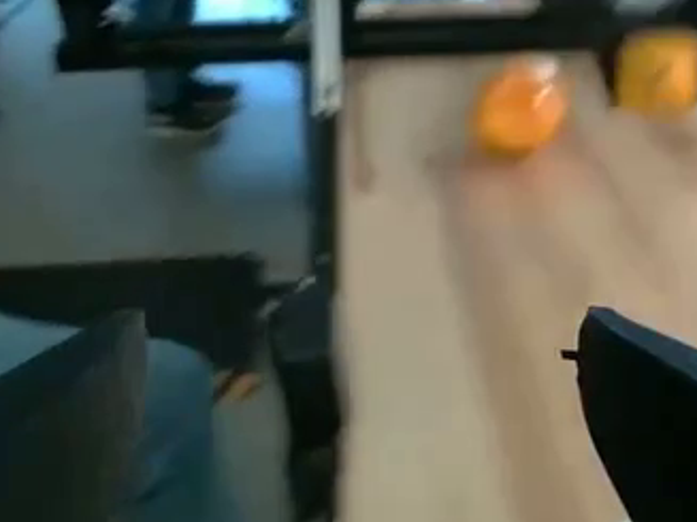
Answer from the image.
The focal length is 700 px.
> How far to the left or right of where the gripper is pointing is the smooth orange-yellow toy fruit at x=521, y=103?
right: 13.7 cm
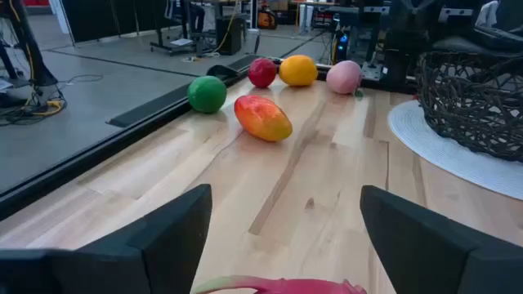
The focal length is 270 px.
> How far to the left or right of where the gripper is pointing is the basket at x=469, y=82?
right: 28.6 cm
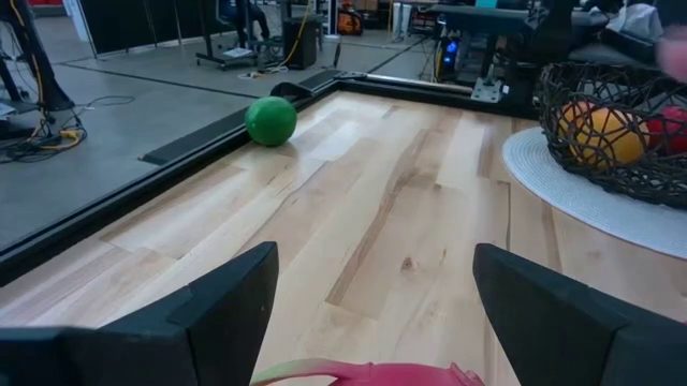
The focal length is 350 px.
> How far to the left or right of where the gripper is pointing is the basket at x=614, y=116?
right: 29.8 cm
